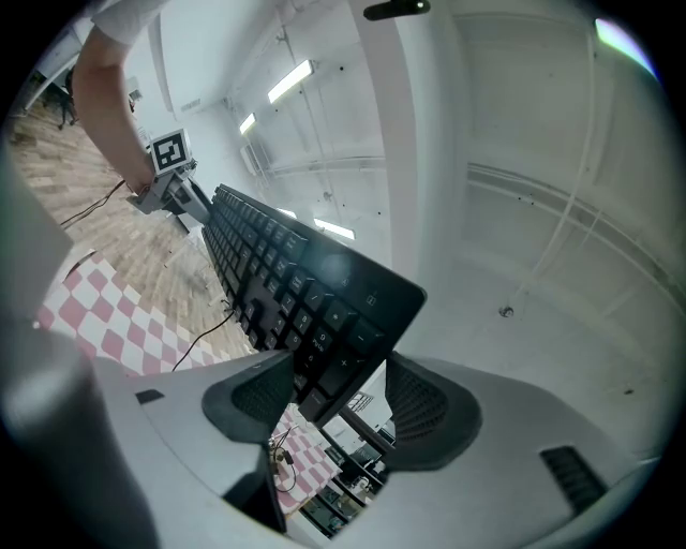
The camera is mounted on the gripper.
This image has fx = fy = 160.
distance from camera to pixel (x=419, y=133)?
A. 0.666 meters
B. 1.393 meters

A. 0.666 meters

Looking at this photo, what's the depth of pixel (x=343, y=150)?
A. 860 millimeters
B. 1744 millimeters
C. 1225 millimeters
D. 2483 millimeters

D. 2483 millimeters

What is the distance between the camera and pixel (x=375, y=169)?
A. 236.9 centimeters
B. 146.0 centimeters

A. 236.9 centimeters

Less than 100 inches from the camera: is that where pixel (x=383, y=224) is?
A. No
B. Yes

A. No

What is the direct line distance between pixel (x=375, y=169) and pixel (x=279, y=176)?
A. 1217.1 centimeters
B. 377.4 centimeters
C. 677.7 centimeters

B. 377.4 centimeters

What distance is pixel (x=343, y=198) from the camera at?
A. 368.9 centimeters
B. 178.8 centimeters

A. 368.9 centimeters

